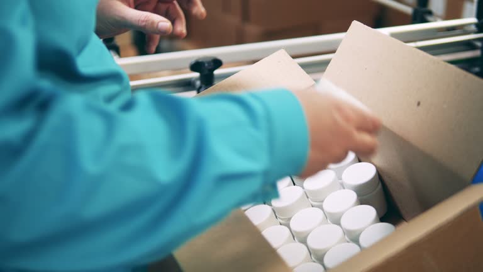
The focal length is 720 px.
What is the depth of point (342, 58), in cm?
83.1
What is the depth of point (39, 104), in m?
0.55
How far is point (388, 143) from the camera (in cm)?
78.9
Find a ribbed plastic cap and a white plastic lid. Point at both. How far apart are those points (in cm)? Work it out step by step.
Ribbed plastic cap: at (375, 234), depth ≈ 75.1 cm
White plastic lid: at (358, 220), depth ≈ 77.5 cm
Gap across the image ≈ 1.8 cm
Depth gap = 77.5 - 75.1 = 2.4 cm
Total distance = √(gap across the image² + depth gap²) = √(1.8² + 2.4²) = 3.0 cm
